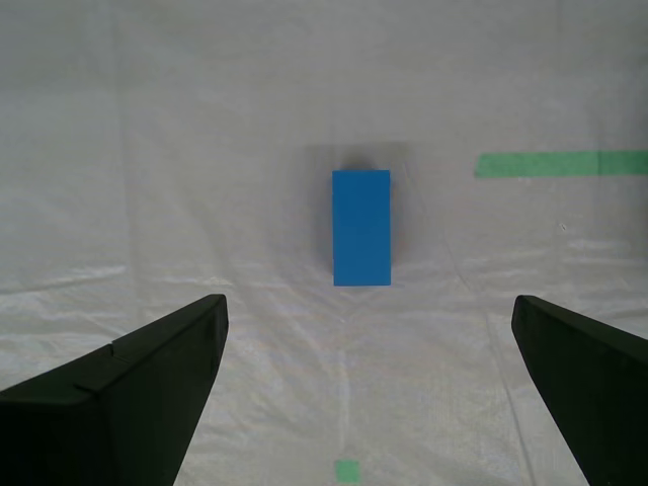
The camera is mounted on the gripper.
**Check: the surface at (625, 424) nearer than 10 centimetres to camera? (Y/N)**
Y

